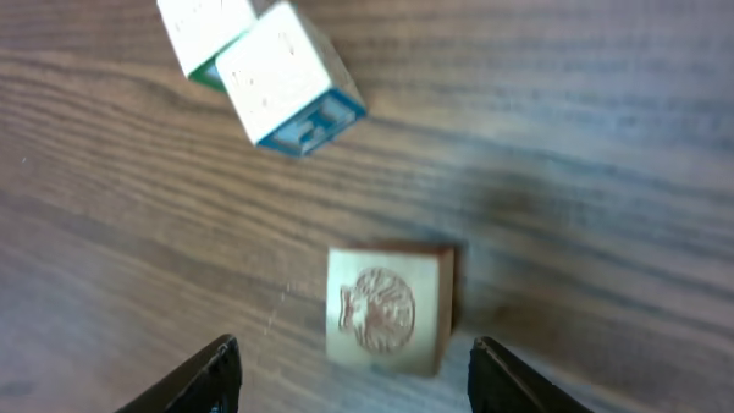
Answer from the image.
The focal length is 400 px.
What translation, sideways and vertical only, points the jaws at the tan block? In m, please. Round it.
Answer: 0.01 m to the right / 0.01 m up
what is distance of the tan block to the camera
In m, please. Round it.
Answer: Around 0.10 m
